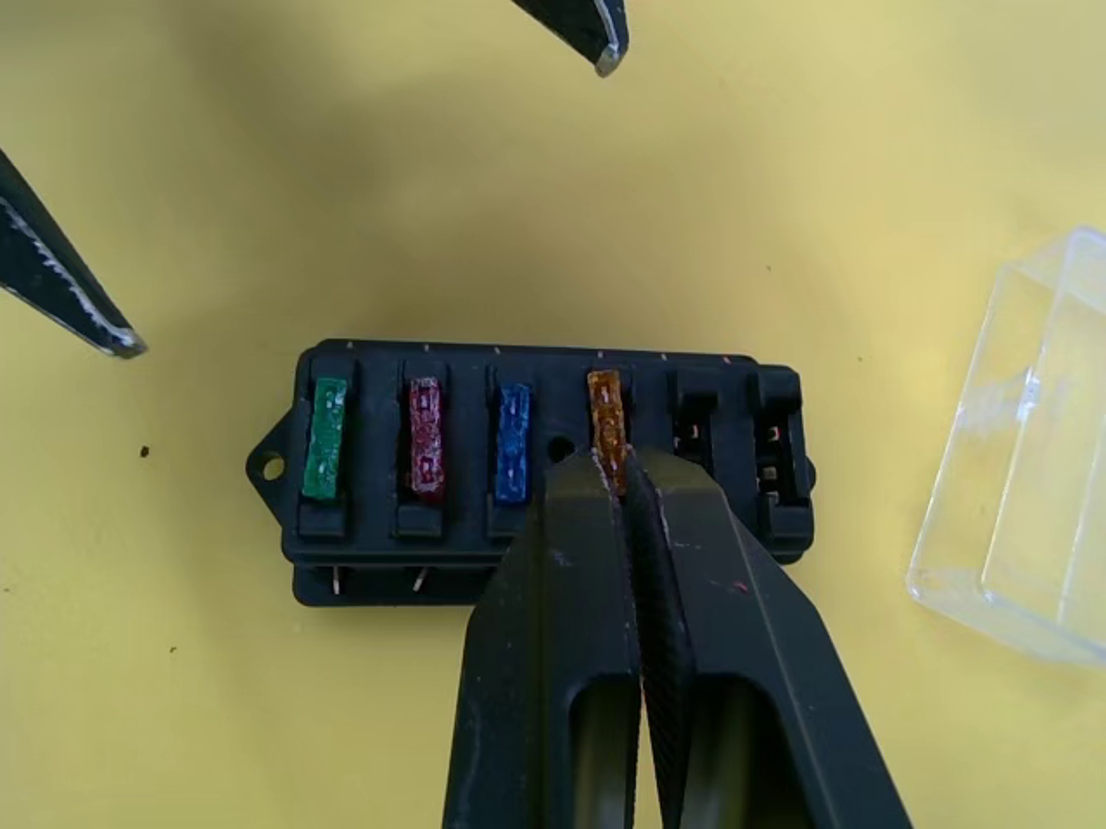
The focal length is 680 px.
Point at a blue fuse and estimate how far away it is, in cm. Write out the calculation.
Position in the image: (512, 467)
Opposite edges: (511, 503), (514, 384)
Span in pixels = √((514 - 511)² + (503 - 384)²) = 119 px
Actual span ≈ 2.1 cm
Depth = focal length · actual span / span in pixels = 680 · 2.1 / 119 = 12.0 cm
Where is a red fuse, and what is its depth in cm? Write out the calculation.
Position in the image: (427, 470)
Opposite edges: (427, 379), (427, 499)
Span in pixels = 499 - 379 = 120 px
Actual span ≈ 2.1 cm
Depth = focal length · actual span / span in pixels = 680 · 2.1 / 120 = 11.9 cm
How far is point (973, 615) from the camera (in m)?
0.146
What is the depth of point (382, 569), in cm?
12.8
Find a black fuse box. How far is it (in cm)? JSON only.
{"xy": [374, 544], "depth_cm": 11.4}
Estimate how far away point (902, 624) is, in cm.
14.5
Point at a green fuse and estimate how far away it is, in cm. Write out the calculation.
Position in the image: (320, 474)
Opposite edges: (318, 498), (330, 379)
Span in pixels = √((330 - 318)² + (498 - 379)²) = 120 px
Actual span ≈ 2.0 cm
Depth = focal length · actual span / span in pixels = 680 · 2.0 / 120 = 11.3 cm
